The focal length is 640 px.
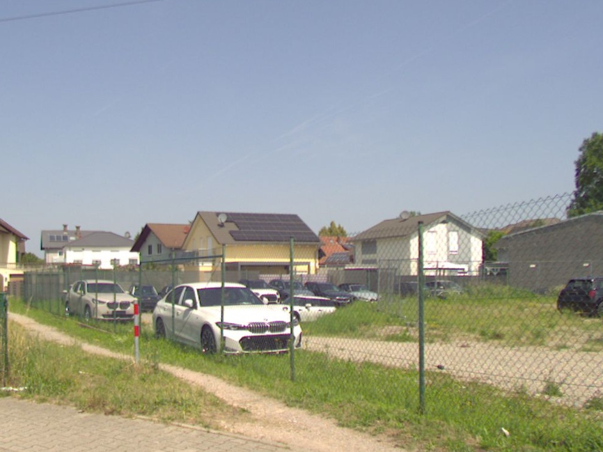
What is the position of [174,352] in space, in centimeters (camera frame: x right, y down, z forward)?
(-249, 241, 1218)

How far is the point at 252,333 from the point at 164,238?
222 feet

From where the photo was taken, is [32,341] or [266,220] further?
[266,220]

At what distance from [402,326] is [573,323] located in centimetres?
550

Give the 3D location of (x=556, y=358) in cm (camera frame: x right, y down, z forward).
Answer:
(495, 256, 1337)

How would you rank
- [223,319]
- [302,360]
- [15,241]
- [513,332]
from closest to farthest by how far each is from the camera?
[302,360] → [223,319] → [513,332] → [15,241]

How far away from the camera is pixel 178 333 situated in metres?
13.0

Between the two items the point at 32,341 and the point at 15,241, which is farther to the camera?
the point at 15,241

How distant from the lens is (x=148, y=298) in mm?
14125

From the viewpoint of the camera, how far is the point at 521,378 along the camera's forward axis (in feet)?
34.6

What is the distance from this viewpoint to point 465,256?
6437 cm

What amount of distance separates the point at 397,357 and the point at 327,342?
4598mm

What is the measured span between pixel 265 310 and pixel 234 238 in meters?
40.3

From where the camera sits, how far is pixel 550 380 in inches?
404

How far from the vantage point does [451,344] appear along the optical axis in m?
16.3

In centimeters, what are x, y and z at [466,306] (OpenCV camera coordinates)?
(716, 349, 2944)

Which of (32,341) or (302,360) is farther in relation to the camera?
(302,360)

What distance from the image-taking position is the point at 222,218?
5341 cm

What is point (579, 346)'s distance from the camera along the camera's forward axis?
51.4 ft

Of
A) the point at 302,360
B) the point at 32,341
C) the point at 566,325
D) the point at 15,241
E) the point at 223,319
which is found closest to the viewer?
the point at 32,341

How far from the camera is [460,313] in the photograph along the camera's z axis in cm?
2493

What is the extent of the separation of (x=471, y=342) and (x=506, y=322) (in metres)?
4.92

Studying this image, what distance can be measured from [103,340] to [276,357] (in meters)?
7.13
